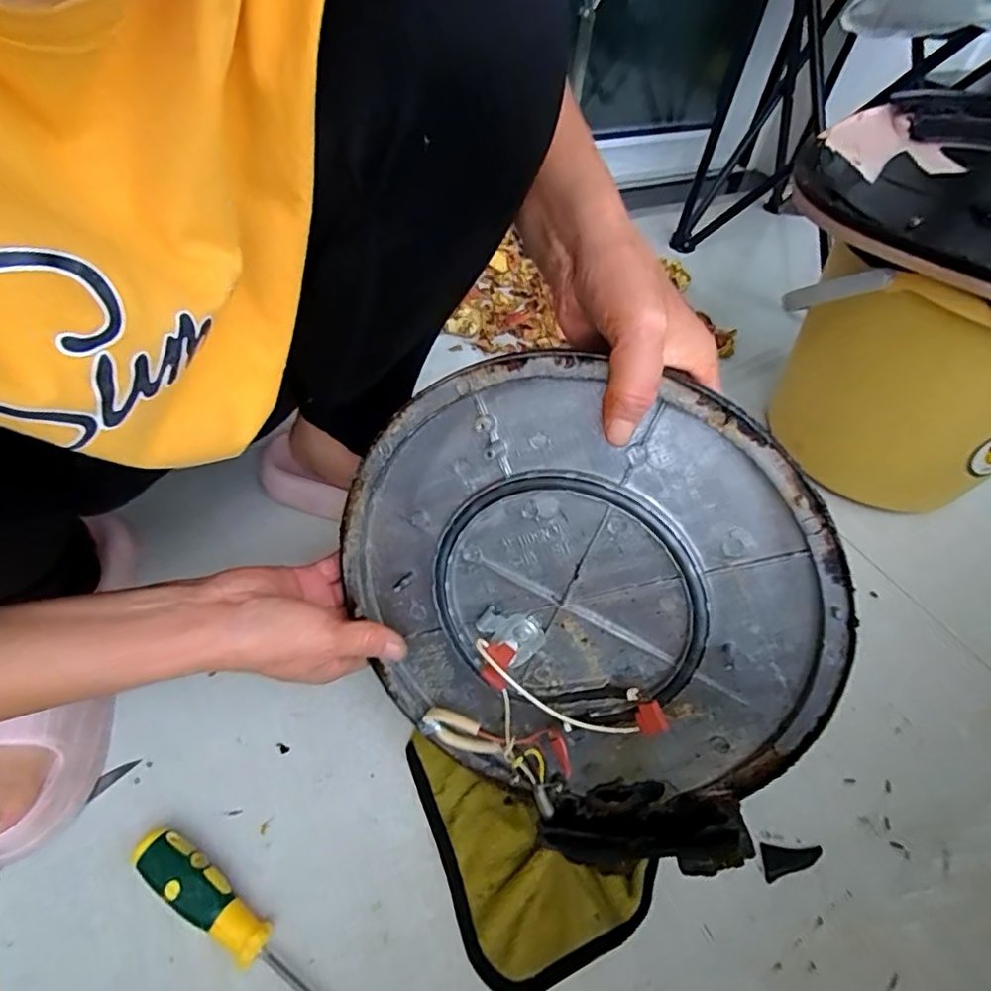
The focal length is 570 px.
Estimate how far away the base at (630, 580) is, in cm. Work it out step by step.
Edge pixels: (597, 355), (597, 864)
Real size ~ 28.4 cm
Size in the image = 864 - 355 = 509 px
Depth = focal length * real size / size in the image = 570 * 28.4 / 509 = 31.8 cm
